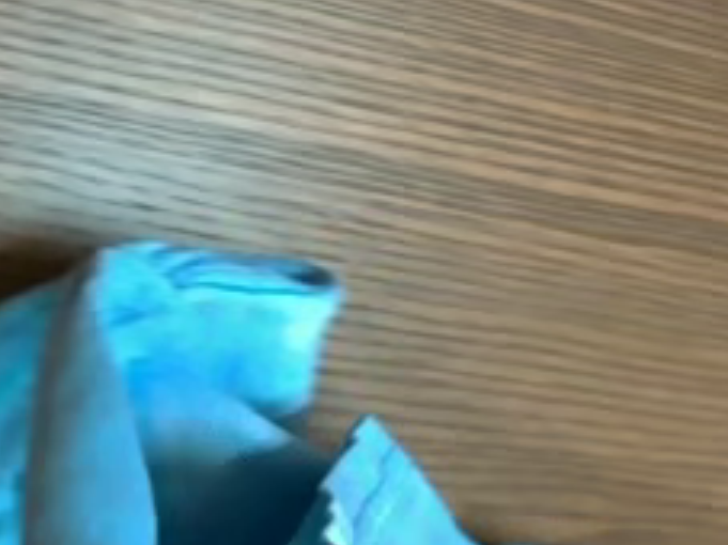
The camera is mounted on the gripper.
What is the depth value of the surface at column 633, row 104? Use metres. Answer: About 0.305 metres.
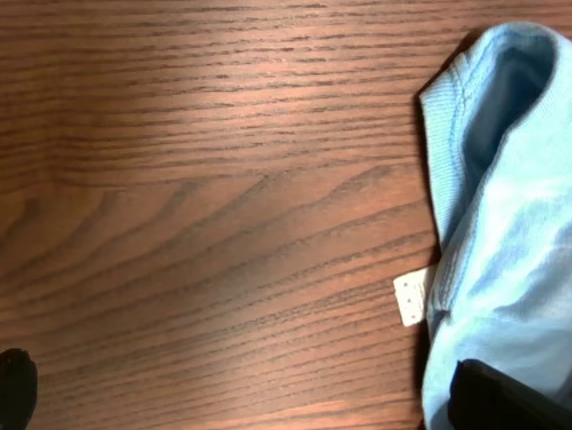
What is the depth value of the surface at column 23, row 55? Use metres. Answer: About 0.149 metres.
